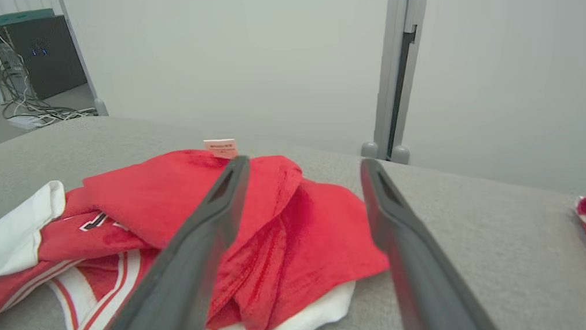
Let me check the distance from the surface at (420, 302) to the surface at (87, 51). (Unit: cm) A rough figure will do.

117

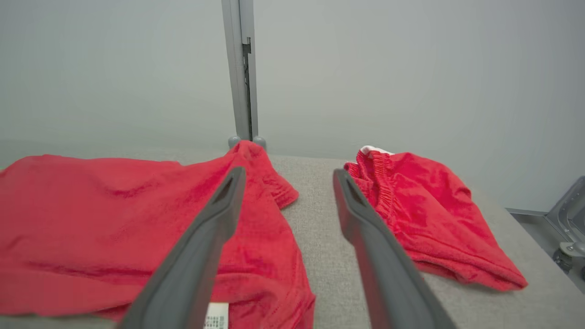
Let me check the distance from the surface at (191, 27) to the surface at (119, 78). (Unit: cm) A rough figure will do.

25

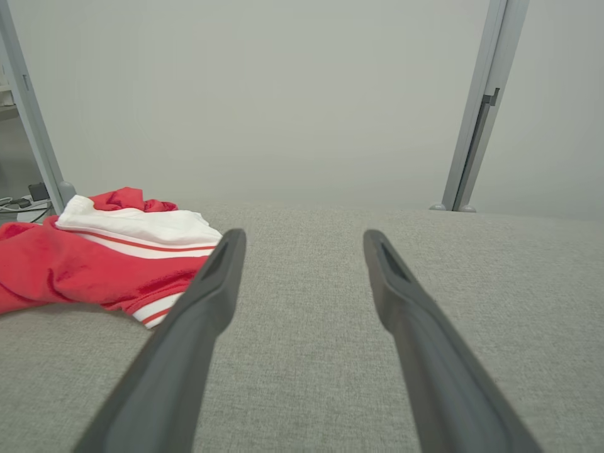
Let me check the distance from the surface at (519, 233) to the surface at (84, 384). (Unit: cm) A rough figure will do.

45

